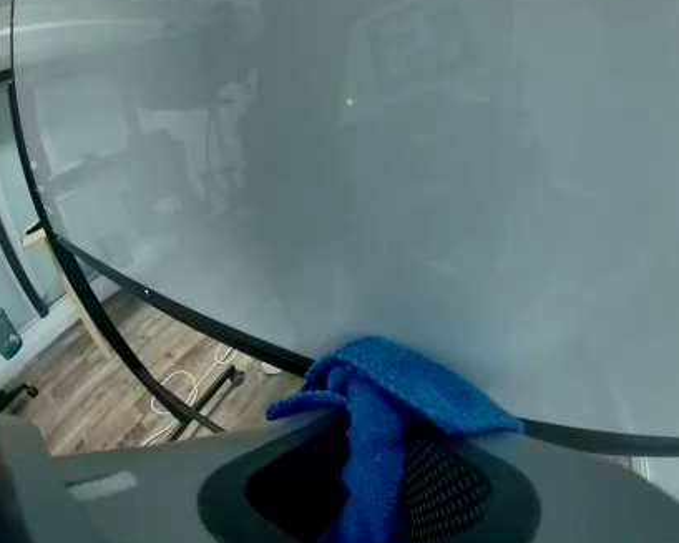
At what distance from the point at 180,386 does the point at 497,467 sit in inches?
47.46

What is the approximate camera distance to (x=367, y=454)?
8.2 cm

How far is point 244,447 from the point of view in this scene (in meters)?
0.063

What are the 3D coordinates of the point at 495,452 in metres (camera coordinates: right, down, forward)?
(0.044, 0.053, 0.053)

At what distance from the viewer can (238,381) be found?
3.047 ft

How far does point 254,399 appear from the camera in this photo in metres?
0.864

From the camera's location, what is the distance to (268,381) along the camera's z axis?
0.928 metres

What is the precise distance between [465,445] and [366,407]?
41 mm

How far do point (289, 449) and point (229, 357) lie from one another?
112.1 cm

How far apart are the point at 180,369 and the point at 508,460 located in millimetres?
1265

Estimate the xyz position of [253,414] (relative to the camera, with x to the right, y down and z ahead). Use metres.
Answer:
(-0.323, 0.501, 0.815)

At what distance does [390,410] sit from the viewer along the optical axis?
0.291ft

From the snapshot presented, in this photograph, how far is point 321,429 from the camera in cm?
7.9

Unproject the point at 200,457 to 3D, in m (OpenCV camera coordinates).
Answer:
(-0.041, 0.050, 0.056)

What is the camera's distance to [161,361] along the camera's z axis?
1038 millimetres

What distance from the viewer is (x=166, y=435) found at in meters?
0.732
